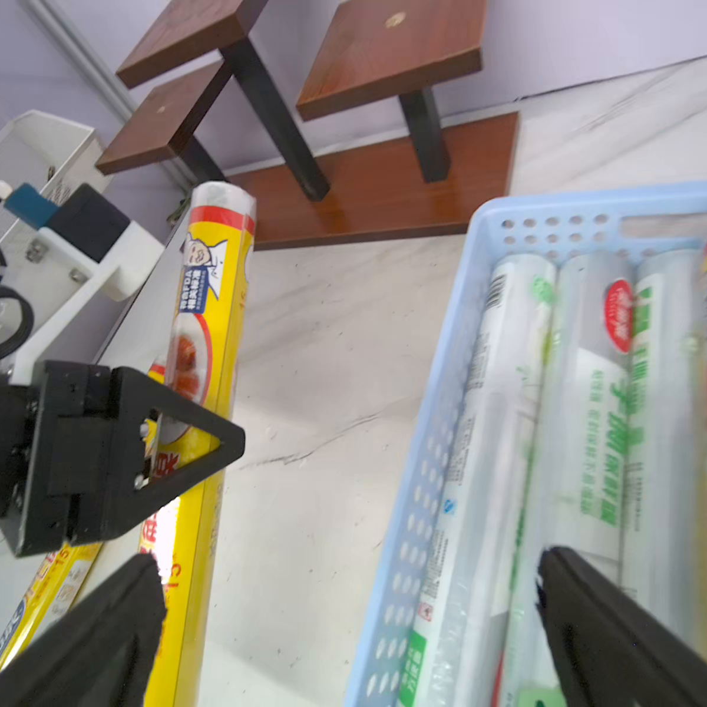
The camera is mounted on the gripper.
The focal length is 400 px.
Input: In this picture, how far from the camera is the basket seen at (x=658, y=214)?
Output: 25 cm.
Input: Estimate how far the basket seen at (x=658, y=214) sits to the left or right of the gripper tips.
Output: Right by 20 cm.
Input: Up or down, in the image from the gripper's camera, to point the fingers at the basket seen at (x=658, y=214)?
Output: Up.
